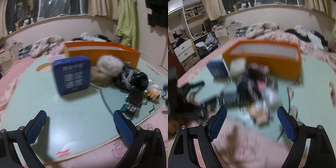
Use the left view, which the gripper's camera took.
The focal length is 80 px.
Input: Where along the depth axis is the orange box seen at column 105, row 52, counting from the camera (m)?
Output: Roughly 0.173 metres
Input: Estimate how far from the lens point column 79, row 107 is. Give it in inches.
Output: Roughly 4.9 inches
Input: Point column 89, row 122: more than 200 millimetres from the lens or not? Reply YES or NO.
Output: NO
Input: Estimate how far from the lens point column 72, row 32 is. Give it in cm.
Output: Roughly 113.1 centimetres
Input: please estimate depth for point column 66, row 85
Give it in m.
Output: Roughly 0.133 metres
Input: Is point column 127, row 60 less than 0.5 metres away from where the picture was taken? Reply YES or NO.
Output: YES
